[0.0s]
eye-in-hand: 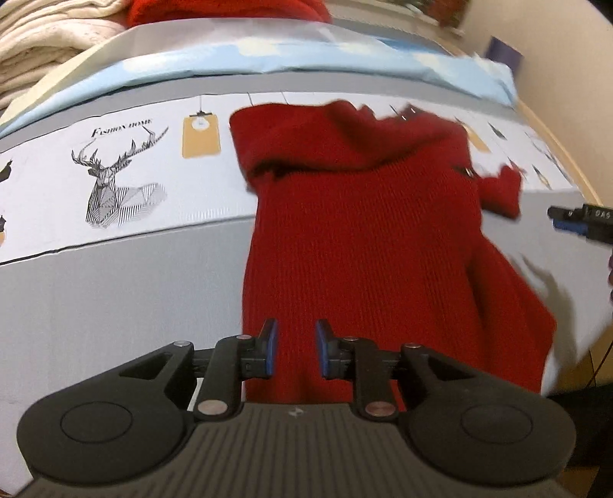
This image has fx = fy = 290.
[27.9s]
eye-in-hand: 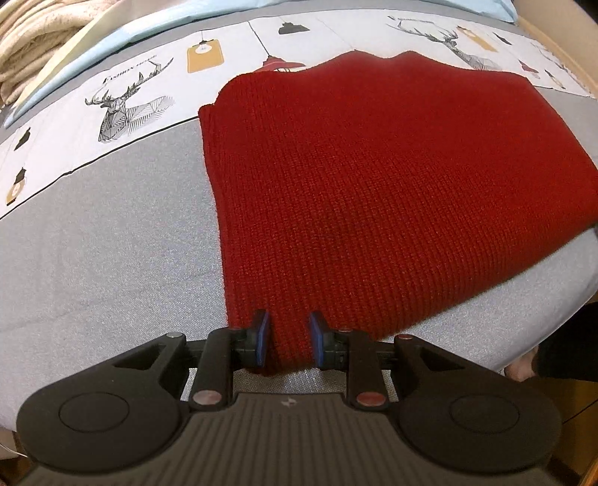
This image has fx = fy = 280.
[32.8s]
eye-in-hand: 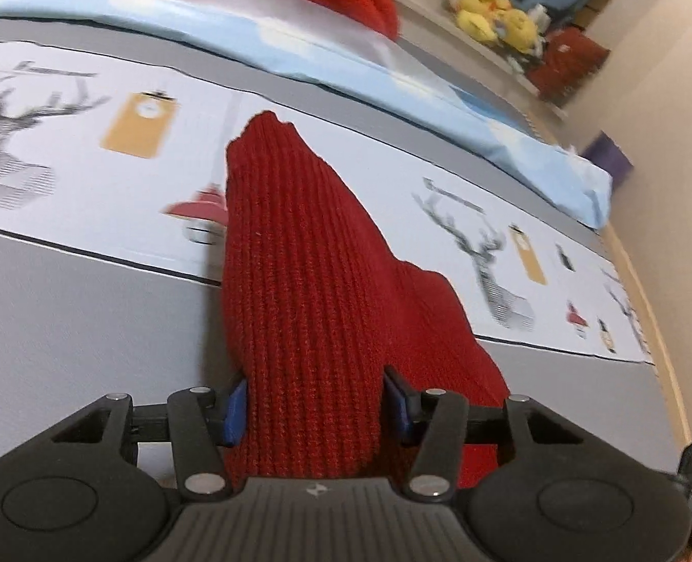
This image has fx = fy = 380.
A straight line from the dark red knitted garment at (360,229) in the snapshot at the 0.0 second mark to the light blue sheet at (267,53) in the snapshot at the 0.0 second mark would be 0.579 m long.
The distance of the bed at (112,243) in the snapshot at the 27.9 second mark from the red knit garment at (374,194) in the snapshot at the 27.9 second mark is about 0.248 m.
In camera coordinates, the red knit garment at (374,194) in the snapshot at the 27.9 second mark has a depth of 0.195 m.
